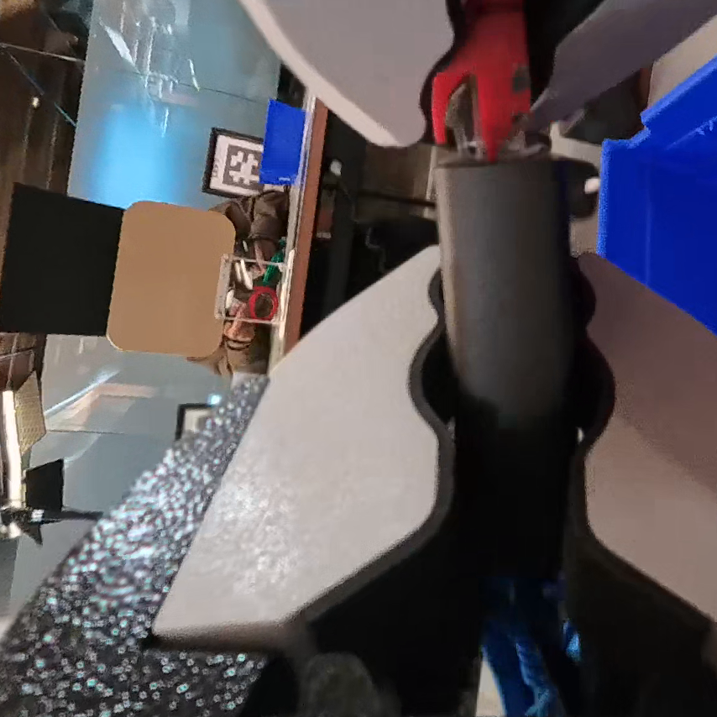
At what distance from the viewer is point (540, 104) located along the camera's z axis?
100mm

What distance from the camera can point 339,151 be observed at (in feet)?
5.630

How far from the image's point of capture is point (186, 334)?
5.542ft

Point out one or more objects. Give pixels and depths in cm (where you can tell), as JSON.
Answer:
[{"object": "red plug", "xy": [489, 43], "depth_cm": 9.0}, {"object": "black coupler", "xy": [503, 313], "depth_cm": 8.9}, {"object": "blue cable", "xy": [520, 662]}]

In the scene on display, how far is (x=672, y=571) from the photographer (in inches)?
2.55

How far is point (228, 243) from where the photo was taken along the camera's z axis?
169.7cm

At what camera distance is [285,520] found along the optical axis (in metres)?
0.078

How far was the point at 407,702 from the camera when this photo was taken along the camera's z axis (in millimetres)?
82
